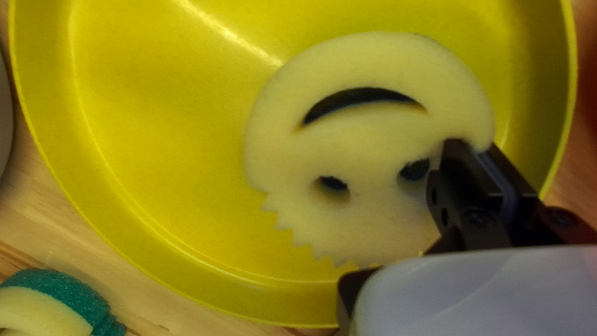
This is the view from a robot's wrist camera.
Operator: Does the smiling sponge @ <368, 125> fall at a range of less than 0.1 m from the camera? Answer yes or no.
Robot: No
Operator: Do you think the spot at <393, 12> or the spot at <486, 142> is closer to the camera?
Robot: The spot at <486, 142>
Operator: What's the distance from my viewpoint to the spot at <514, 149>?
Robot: Around 0.181 m
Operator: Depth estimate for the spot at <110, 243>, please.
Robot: Around 0.232 m
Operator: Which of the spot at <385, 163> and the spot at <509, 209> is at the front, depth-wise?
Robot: The spot at <509, 209>
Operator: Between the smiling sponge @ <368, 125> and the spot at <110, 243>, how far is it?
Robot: Around 0.169 m
